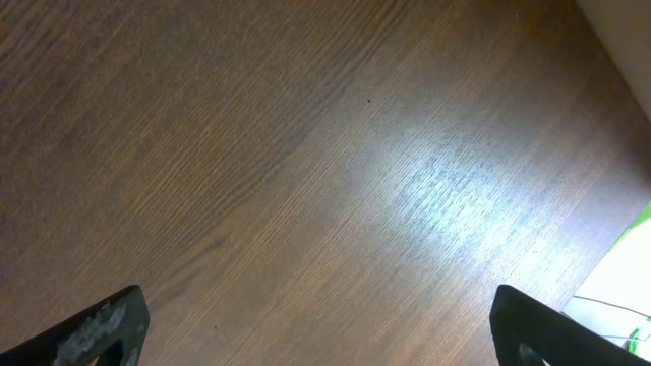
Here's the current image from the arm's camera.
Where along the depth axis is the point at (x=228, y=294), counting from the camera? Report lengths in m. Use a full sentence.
The point at (x=228, y=294) sits 0.281m from the camera.
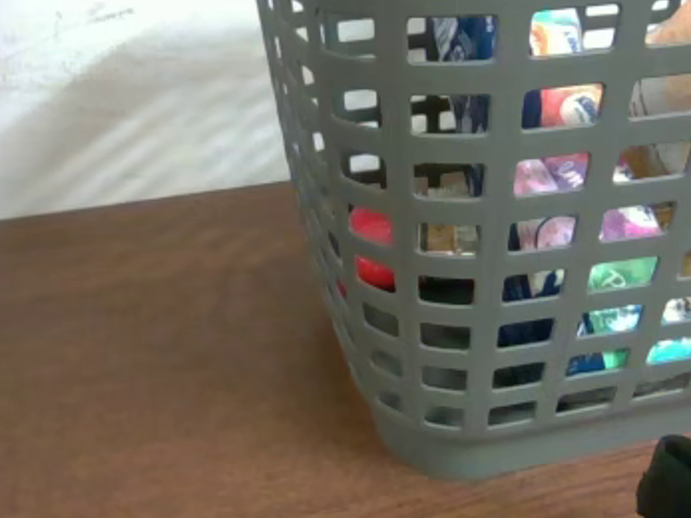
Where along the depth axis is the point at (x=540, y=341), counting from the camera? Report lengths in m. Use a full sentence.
The point at (x=540, y=341) sits 0.254m from the camera.
